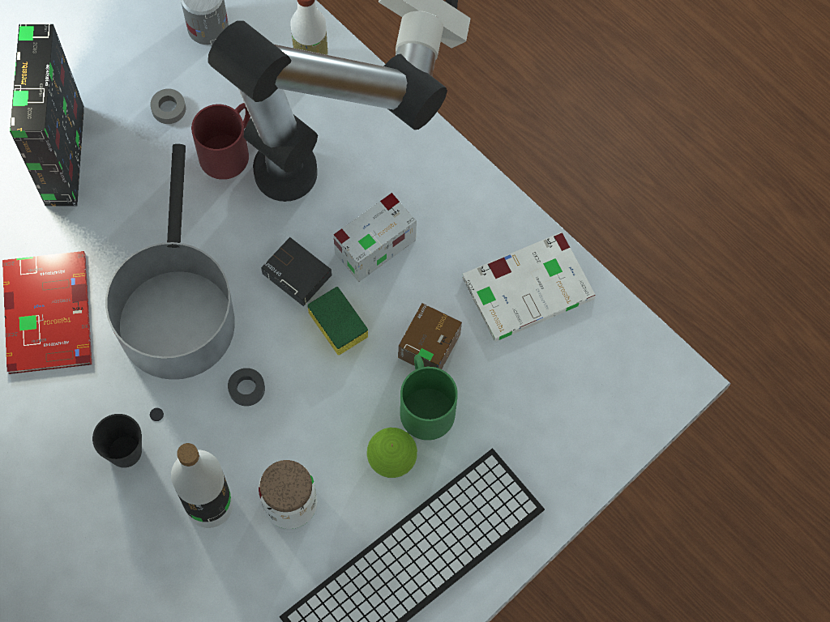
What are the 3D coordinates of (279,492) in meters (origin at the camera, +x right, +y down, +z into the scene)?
(-0.208, 0.278, 2.501)

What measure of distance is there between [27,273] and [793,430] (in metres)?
1.74

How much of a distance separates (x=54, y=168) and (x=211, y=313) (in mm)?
348

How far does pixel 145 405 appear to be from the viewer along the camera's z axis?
8.755ft

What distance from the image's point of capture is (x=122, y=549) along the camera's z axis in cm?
258.3

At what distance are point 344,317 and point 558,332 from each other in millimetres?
359

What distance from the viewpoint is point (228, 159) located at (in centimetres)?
274.9

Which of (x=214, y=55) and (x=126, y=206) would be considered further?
(x=126, y=206)

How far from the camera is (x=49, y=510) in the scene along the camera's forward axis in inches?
102.50

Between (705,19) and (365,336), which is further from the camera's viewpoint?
(705,19)

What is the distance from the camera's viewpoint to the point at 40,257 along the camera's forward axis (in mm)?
2746

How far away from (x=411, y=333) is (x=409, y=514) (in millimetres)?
294

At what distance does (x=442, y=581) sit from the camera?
255.4 cm

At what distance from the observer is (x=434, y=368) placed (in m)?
2.59

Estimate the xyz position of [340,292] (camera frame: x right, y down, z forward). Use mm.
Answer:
(-124, -30, 2703)

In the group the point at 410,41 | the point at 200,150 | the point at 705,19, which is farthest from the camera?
the point at 705,19

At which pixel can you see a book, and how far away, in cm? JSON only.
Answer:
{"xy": [46, 313], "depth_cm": 271.0}

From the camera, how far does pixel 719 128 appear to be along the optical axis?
3.85 meters
